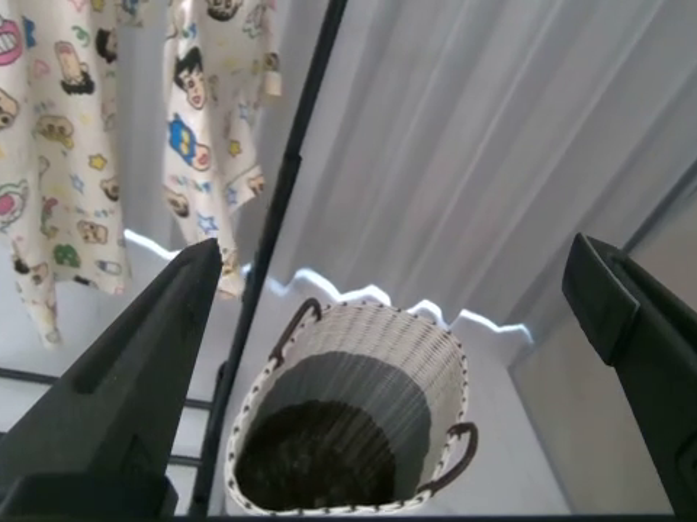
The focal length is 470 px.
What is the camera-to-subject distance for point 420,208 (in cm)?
141.0

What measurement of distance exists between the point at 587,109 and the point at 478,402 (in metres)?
0.92

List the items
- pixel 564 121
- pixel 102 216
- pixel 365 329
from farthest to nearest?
pixel 564 121
pixel 365 329
pixel 102 216

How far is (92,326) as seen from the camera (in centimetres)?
117.0

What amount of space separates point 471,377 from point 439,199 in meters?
0.59

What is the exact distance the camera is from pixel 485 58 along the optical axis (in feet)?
3.75

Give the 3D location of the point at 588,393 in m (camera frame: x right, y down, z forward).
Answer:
(0.689, 0.380, 1.315)

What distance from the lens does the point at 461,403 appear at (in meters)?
0.80

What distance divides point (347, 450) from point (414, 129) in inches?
32.27

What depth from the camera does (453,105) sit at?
121.2 centimetres

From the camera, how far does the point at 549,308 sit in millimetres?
1678

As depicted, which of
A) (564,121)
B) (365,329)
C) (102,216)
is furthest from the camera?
(564,121)

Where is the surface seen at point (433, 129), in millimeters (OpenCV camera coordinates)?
(228, -352, 1247)

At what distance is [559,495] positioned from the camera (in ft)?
4.30

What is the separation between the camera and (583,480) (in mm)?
1257

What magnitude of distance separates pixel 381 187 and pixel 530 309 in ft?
2.67

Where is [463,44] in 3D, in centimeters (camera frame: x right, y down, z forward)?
(27.7, -52.0, 110.7)

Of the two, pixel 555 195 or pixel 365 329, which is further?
pixel 555 195

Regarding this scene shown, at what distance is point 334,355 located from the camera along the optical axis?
3.188 feet

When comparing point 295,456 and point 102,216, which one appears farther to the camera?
point 295,456

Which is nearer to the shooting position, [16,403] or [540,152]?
[16,403]

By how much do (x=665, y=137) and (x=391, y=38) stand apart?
84.0cm

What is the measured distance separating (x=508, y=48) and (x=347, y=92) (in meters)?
0.41
